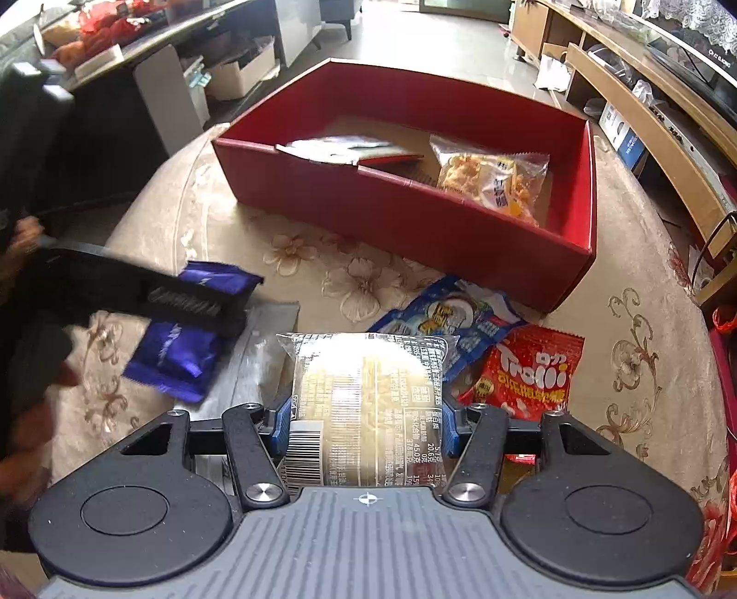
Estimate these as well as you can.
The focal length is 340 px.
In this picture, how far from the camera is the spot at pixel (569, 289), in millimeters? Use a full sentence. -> The distance from the camera to the spot at pixel (569, 289) is 188 millimeters.
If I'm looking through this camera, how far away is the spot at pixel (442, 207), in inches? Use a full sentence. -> In this image, the depth of the spot at pixel (442, 207) is roughly 7.3 inches.
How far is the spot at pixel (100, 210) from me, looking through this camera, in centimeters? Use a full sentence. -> The spot at pixel (100, 210) appears at a camera distance of 55.3 centimeters.
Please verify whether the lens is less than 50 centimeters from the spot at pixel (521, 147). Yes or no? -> yes
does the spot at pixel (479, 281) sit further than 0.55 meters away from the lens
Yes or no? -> no
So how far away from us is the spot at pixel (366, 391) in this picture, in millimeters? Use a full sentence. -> In camera coordinates, the spot at pixel (366, 391) has a depth of 112 millimeters.
